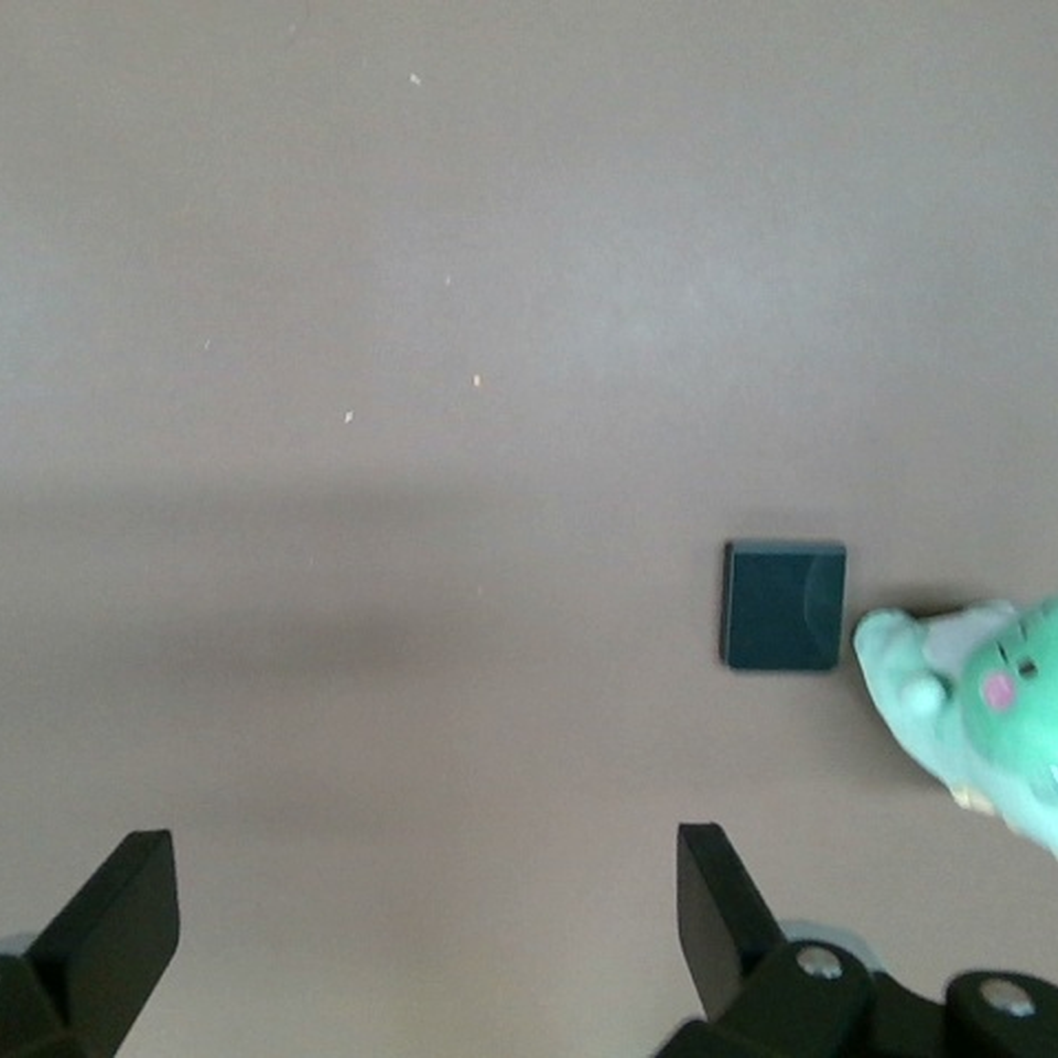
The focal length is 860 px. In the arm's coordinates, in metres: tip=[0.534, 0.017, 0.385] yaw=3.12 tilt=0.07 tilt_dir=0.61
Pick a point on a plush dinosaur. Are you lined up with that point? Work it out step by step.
Plush dinosaur: pixel (1043, 710)
Going straight down, the gripper lands at: (495, 531)
Offset right in the picture ≈ 0.253 m
Offset up in the picture ≈ -0.058 m
Picture right, in the arm's axes = (cos(yaw), sin(yaw)) = (cos(3.12), sin(3.12)) = (-1.000, 0.022)
Picture up, in the arm's axes = (-sin(yaw), cos(yaw)) = (-0.022, -1.000)
Move = offset right × picture right + offset up × picture up = 0.253 × (-1.000, 0.022) + (-0.058) × (-0.022, -1.000) = (-0.252, 0.064) m
Target = tip + move = (0.534, 0.017) + (-0.252, 0.064) = (0.282, 0.081) m
Length of the move = √((-0.252)² + 0.064²) = 0.260 m
Lined up (within 0.02 m)? 0.260 ≥ 0.02, so no
